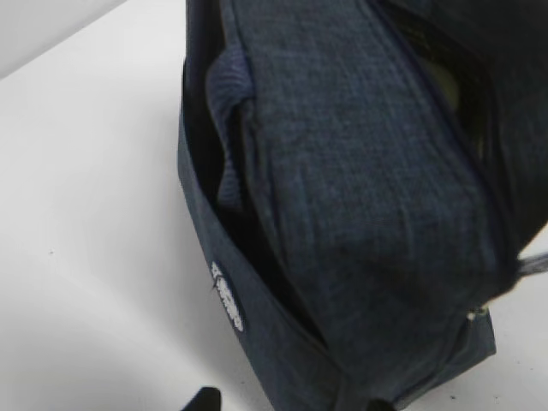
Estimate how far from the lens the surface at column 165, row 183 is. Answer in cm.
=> It's 32.9cm away.
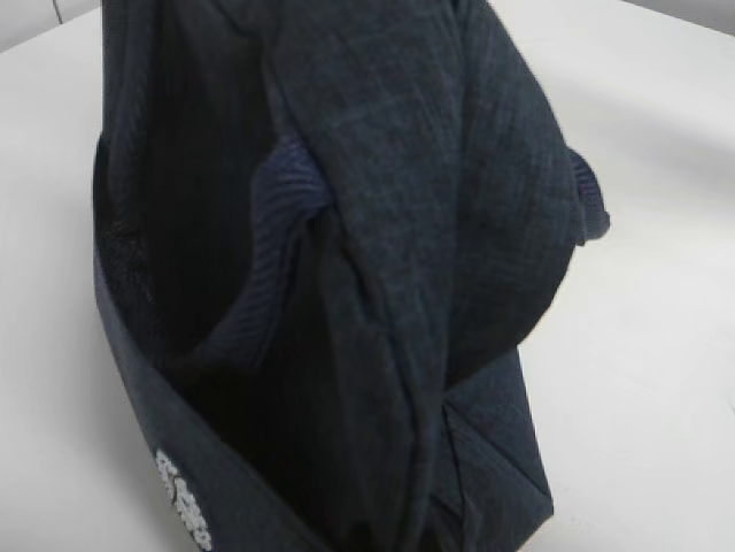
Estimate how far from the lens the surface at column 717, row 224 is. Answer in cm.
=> It's 38.3cm away.
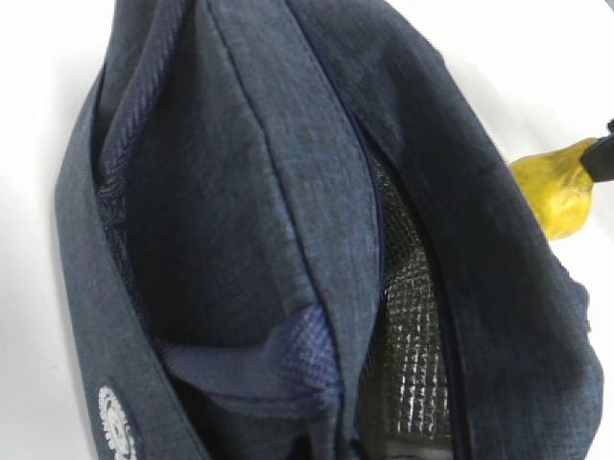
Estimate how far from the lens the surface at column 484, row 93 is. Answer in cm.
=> It's 48.1cm away.
